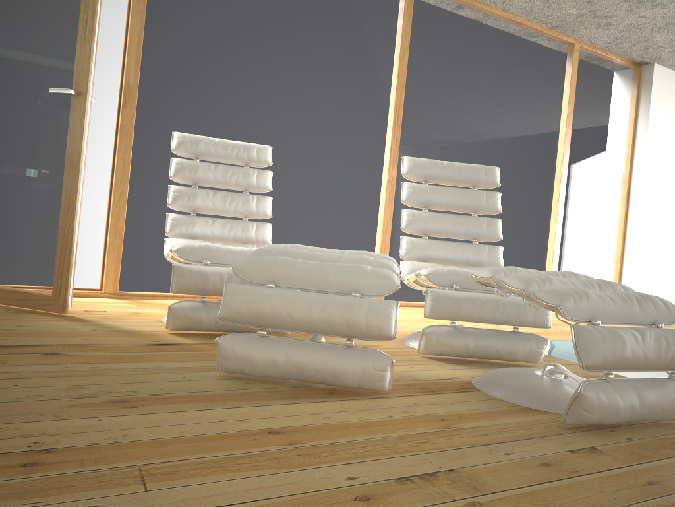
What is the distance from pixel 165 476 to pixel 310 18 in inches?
135

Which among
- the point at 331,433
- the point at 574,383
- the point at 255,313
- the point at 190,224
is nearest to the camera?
the point at 331,433

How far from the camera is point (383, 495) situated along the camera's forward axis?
112 centimetres

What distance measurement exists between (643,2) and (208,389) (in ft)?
14.3

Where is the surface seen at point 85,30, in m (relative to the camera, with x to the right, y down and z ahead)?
(-1.14, -0.92, 2.63)

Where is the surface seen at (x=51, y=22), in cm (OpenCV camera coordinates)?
(-132, -98, 270)

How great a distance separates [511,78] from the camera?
4901 mm

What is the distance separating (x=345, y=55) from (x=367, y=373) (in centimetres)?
284

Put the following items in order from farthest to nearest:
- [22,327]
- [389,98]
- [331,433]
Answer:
[389,98] → [22,327] → [331,433]

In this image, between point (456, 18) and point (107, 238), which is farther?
point (456, 18)

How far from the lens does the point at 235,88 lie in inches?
145

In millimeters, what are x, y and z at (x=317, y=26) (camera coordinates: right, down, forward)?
(-136, -1421, 3962)

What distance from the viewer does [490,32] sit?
187 inches

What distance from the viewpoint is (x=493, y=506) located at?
1123 millimetres

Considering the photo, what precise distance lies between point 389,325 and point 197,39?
2.51m

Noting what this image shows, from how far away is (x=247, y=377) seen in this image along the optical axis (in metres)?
1.89

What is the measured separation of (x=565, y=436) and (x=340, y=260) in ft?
3.00

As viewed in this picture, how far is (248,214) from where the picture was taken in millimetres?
3221

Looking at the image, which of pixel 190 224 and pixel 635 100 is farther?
pixel 635 100

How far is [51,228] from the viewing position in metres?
2.67

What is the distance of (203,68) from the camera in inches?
141

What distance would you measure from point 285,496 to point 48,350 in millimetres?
1278

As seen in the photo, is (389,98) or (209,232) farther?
(389,98)
